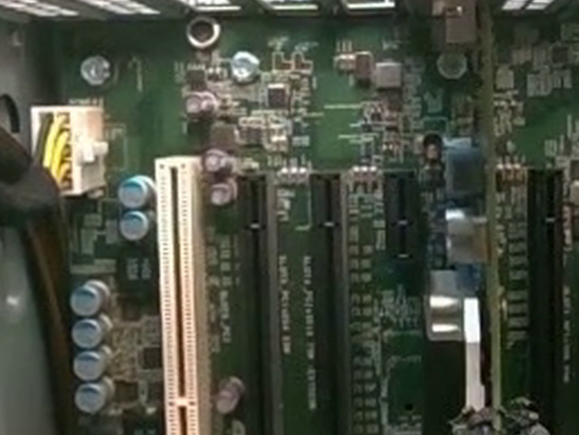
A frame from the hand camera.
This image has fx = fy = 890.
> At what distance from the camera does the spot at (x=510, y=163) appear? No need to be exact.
0.25m
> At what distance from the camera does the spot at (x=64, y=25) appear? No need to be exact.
0.26m
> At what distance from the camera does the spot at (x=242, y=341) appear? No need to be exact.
0.26m
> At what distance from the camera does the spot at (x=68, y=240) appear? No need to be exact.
0.27m
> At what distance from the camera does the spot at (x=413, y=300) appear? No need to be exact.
0.26m
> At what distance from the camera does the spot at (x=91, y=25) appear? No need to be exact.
0.26m
